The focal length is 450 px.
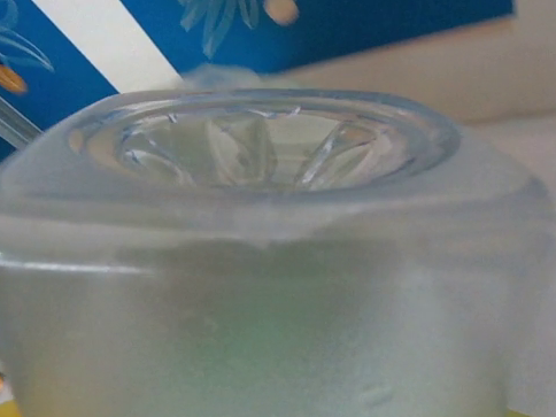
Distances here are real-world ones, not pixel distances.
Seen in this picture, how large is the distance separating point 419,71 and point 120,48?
1.313 feet

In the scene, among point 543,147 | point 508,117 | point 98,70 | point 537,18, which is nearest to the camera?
point 537,18

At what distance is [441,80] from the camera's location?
0.558m

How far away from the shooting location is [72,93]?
2.404 ft

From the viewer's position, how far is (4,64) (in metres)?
0.707

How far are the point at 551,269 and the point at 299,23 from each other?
0.373m

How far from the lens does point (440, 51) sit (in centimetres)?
52.4

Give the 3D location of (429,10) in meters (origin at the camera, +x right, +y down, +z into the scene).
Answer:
(0.157, -0.206, 0.489)

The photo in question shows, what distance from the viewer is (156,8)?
0.556 meters

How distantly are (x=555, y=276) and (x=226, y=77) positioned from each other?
1.499 feet

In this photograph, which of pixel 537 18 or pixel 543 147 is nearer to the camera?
pixel 537 18

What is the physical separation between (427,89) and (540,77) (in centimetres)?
11.8

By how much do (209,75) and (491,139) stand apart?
1.225ft

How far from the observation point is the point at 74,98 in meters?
0.741

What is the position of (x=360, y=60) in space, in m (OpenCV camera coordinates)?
(0.098, -0.179, 0.560)

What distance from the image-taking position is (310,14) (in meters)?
0.522

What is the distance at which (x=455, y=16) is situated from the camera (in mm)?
487

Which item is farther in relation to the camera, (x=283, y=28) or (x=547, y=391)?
(x=283, y=28)

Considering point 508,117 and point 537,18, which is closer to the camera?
point 537,18

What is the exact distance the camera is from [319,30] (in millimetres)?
536

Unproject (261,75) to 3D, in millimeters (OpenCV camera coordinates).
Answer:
(-23, -178, 613)

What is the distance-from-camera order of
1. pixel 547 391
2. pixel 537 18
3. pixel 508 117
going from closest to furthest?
pixel 547 391 → pixel 537 18 → pixel 508 117

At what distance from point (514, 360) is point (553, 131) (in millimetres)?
269
